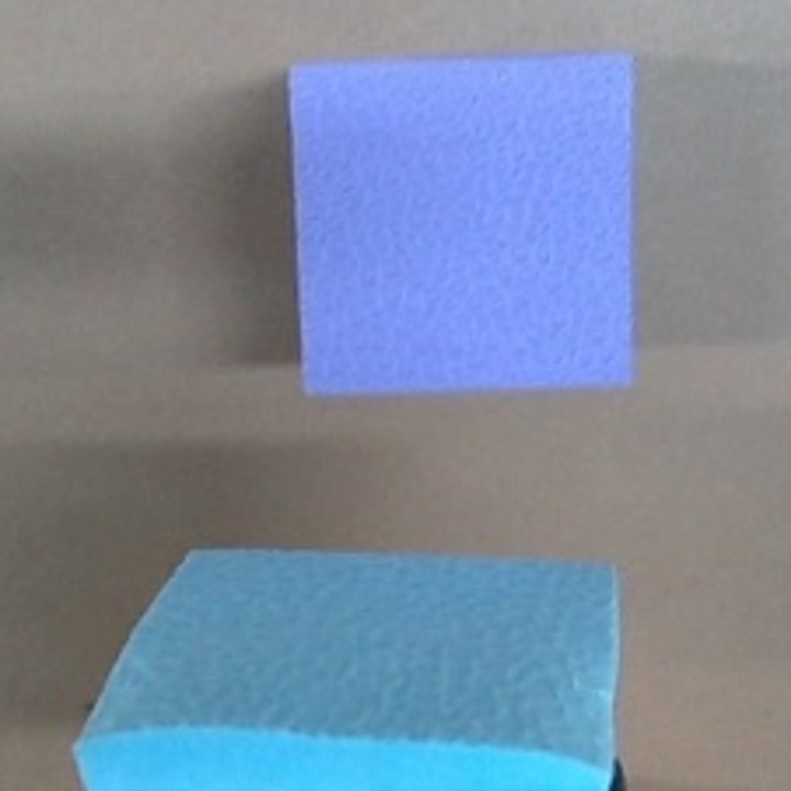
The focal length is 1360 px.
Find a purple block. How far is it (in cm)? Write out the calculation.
Pixel: (460, 183)
Edge pixels: (460, 57), (470, 389)
Size in pixels = sqrt((470 - 460)^2 + (389 - 57)^2) = 332 px
Physical size ≈ 5.8 cm
Distance = focal length * physical size / size in pixels = 1360 * 5.8 / 332 = 23.8 cm
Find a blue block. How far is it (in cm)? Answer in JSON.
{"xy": [344, 754], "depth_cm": 14.8}
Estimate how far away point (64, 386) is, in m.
0.304
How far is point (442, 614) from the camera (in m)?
0.177
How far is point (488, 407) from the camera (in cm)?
30.4
